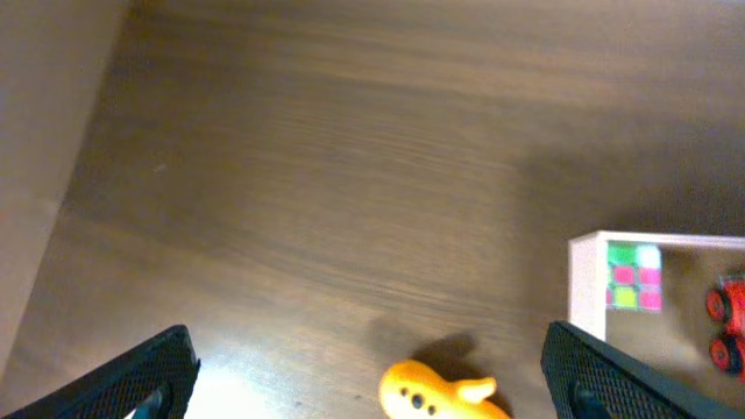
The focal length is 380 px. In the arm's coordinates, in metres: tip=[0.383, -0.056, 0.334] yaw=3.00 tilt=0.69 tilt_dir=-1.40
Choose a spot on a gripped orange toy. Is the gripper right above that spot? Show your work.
Gripped orange toy: pixel (417, 395)
Spot straight below the gripper: (446, 298)
Gap right in the image ≈ -0.026 m
Gap up in the image ≈ -0.087 m
Image right, in the arm's axes = (cos(yaw), sin(yaw)) = (cos(3.00), sin(3.00)) = (-0.990, 0.141)
Image up, in the arm's axes = (-sin(yaw), cos(yaw)) = (-0.141, -0.990)
Move = gap right × image right + gap up × image up = -0.026 × (-0.990, 0.141) + (-0.087) × (-0.141, -0.990) = (0.038, 0.082) m
Target = tip + move = (0.383, -0.056) + (0.038, 0.082) = (0.421, 0.026) m
Distance to move = √(0.038² + 0.082²) = 0.090 m
Lined up (within 0.02 m)? 0.090 ≥ 0.02, so no
